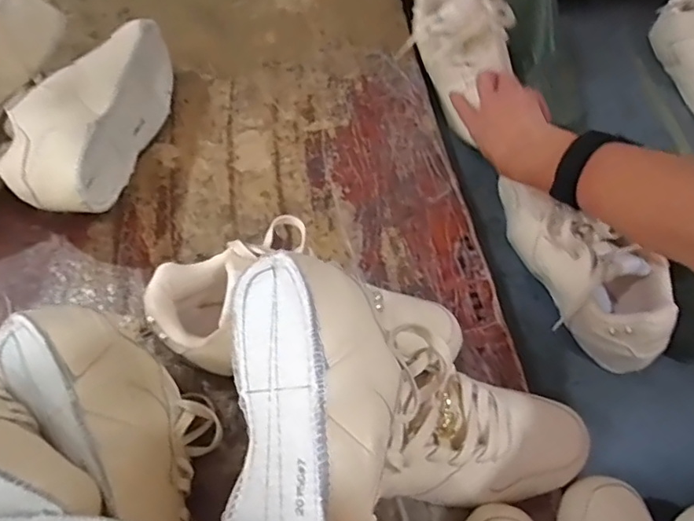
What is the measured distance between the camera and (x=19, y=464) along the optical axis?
313 mm

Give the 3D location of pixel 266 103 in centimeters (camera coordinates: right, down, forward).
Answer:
(-9.3, -18.5, 64.6)

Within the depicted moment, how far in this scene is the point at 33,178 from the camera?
48.5cm

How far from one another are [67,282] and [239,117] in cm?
25.9

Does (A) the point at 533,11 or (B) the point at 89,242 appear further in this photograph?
(A) the point at 533,11

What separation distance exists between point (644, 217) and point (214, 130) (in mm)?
461

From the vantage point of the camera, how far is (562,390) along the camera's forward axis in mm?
498

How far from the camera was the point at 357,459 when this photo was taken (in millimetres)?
270

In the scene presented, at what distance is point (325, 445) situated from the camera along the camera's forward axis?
26.1 cm

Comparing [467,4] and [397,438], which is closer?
[397,438]

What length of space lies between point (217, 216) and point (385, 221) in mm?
171

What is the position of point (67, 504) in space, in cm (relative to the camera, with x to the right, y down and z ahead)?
(-15.4, 13.6, 30.7)

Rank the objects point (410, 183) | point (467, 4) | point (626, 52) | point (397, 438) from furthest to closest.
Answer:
point (626, 52), point (467, 4), point (410, 183), point (397, 438)

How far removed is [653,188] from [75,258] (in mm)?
504

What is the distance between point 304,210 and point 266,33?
29.3 centimetres

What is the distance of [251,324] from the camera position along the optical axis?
11.99 inches

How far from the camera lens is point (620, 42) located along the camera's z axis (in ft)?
2.519

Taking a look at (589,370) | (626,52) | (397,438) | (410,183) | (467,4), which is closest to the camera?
(397,438)

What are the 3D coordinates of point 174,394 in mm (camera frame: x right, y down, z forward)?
(-129, 102, 413)

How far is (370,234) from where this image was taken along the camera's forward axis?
1.767 ft

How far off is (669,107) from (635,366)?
1.421ft

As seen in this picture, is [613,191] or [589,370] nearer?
[613,191]

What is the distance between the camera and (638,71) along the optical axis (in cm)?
74.5
